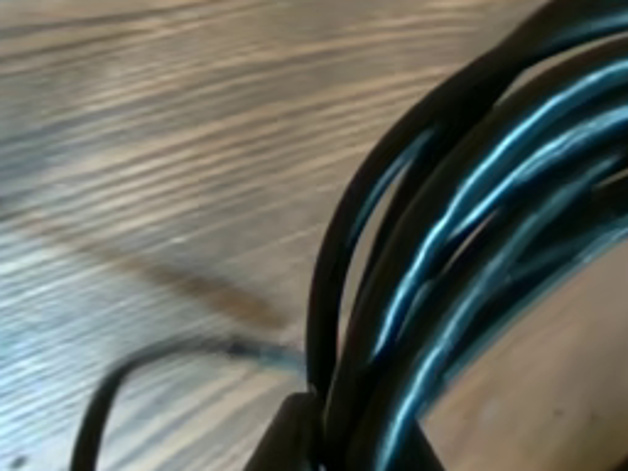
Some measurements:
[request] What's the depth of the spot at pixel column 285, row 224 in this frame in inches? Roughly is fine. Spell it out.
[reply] ten inches
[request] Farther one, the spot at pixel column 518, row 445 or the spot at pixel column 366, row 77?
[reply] the spot at pixel column 518, row 445
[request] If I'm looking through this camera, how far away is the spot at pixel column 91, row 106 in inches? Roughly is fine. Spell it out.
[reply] eight inches
